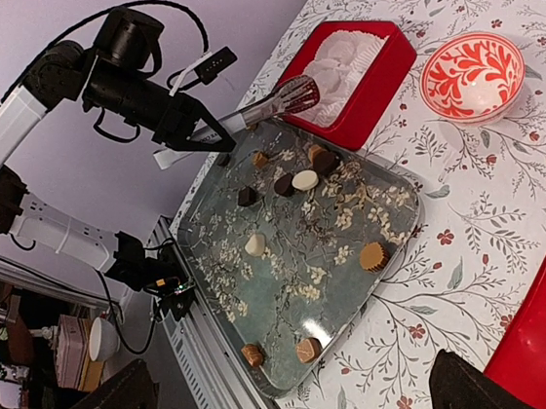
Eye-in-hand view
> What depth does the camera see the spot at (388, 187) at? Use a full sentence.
From the lens, the spot at (388, 187) is about 36.2 cm away.
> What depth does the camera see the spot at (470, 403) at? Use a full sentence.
From the lens, the spot at (470, 403) is about 6.4 cm away.
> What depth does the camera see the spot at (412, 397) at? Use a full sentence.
From the lens, the spot at (412, 397) is about 25.5 cm away.
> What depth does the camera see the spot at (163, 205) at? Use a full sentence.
From the lens, the spot at (163, 205) is about 81.2 cm away.
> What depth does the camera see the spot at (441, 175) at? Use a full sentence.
From the lens, the spot at (441, 175) is about 32.1 cm away.
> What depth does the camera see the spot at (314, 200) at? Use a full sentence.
From the lens, the spot at (314, 200) is about 43.8 cm away.
